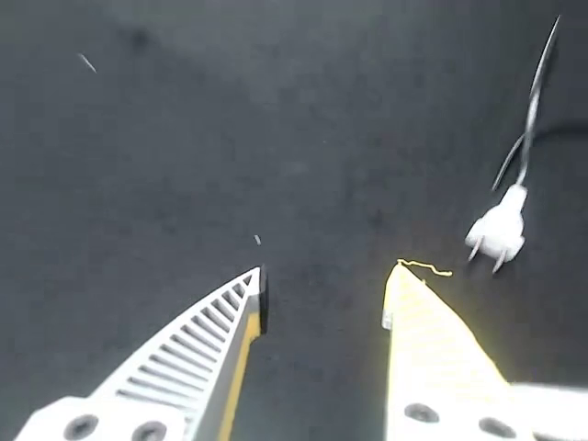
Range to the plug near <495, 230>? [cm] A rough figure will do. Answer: 23 centimetres
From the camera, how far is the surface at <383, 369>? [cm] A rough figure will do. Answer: 20 centimetres
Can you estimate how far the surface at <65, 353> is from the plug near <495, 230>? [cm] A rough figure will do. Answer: 23 centimetres
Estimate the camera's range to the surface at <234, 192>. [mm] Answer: 251 millimetres
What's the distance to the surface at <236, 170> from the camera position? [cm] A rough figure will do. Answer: 26 centimetres
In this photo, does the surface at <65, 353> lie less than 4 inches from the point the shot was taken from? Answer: No
